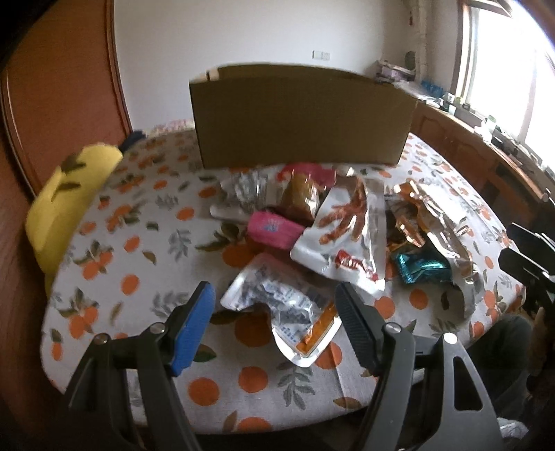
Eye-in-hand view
**Question:** Given the orange strip at (317, 331) and the teal wrapper at (421, 267), return the one closer to the camera.
**Answer:** Of the orange strip at (317, 331) and the teal wrapper at (421, 267), the one in front from the camera's view is the orange strip.

**Question:** The open cardboard box at (302, 115) nearer to the lens than the white chicken-feet packet at (347, 232)? Reply YES or NO.
**Answer:** NO

**Question:** What's the camera's distance to the pink packet at (274, 229)? Measure in centimeters.
**Answer:** From where the picture was taken, the pink packet at (274, 229) is about 16.7cm away.

**Question:** How much distance separates the camera from the spot at pixel (246, 245)? Measure in centimeters.
**Answer:** The z-distance from the camera to the spot at pixel (246, 245) is 18.7cm.

**Question:** In three-dimensional space, how far apart are the orange strip at (317, 331) and the spot at pixel (230, 144)? Measure in centimeters.
**Answer:** The 3D distance between the orange strip at (317, 331) and the spot at pixel (230, 144) comes to 22.8cm.

**Question:** The spot at pixel (230, 144) further away than the spot at pixel (343, 391)? Reply YES or NO.
**Answer:** YES

